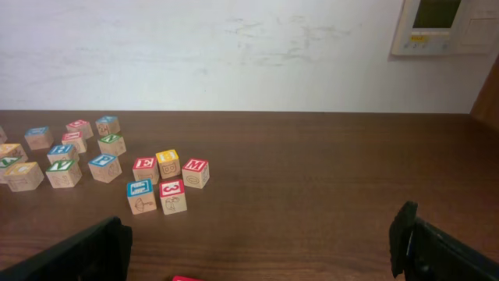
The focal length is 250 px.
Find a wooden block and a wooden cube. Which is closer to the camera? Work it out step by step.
Wooden block: at (195, 168), depth ≈ 36.7 cm
Wooden cube: at (141, 198), depth ≈ 32.3 cm
Compare the depths: 32.3 < 36.7
Answer: wooden cube
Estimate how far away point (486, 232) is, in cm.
30.9
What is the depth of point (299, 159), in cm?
44.4
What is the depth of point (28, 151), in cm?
46.0
